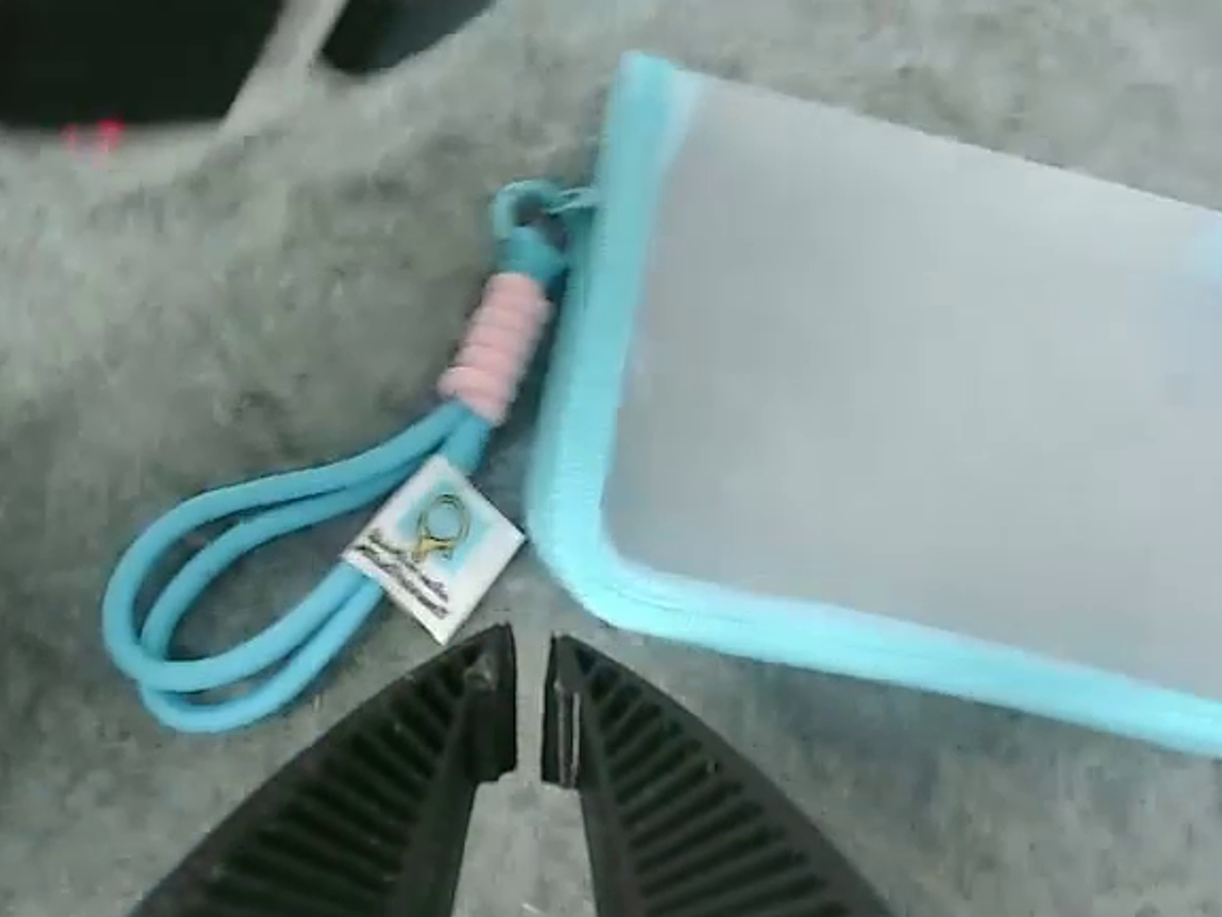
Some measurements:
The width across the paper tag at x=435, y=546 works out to 29 mm.
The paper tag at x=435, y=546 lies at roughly 208 mm from the camera.
